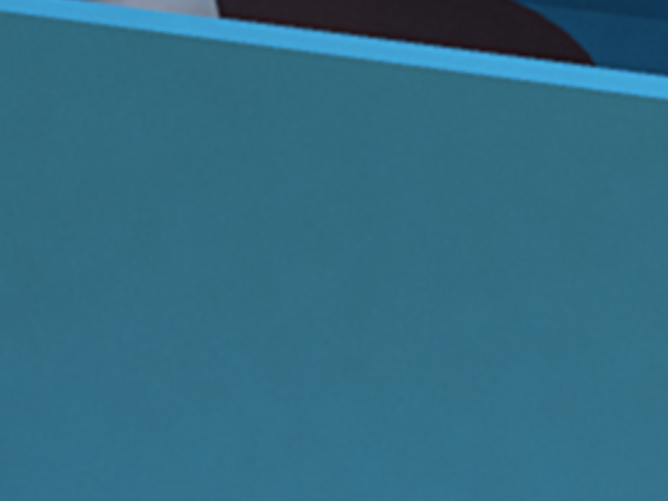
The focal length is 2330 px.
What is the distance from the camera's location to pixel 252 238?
417 mm

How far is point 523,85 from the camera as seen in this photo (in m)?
0.386

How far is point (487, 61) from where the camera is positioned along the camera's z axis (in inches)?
15.43

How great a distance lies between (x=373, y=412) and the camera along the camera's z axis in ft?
1.406

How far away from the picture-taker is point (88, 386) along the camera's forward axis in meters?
0.445

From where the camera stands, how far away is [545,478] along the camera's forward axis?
0.425 meters

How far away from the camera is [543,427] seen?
16.50 inches

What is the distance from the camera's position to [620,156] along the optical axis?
388 mm
